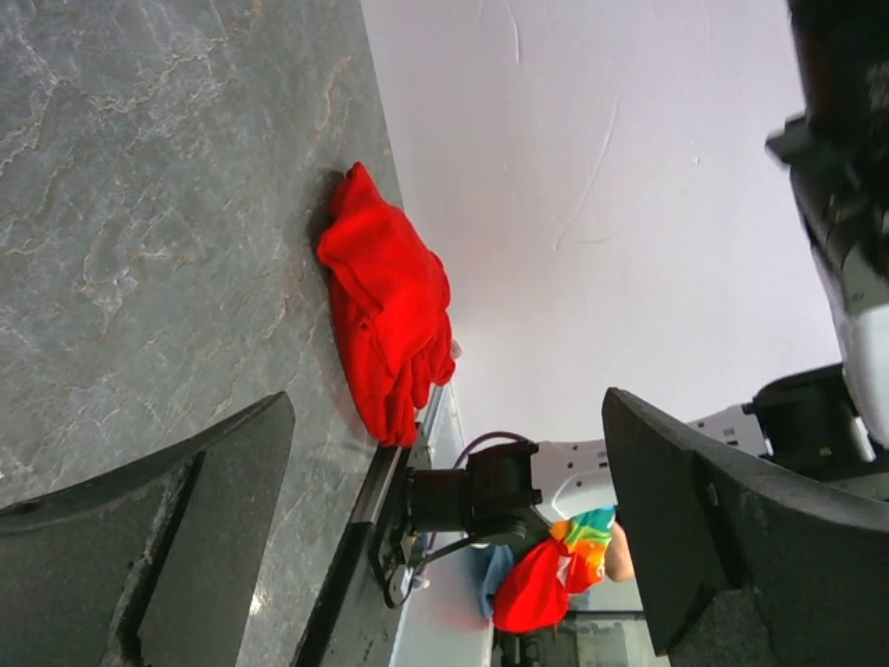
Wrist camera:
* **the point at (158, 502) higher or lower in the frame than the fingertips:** lower
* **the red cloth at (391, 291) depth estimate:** 0.444 m
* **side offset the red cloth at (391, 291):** left: 0.048 m
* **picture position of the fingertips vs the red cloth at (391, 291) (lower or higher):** lower
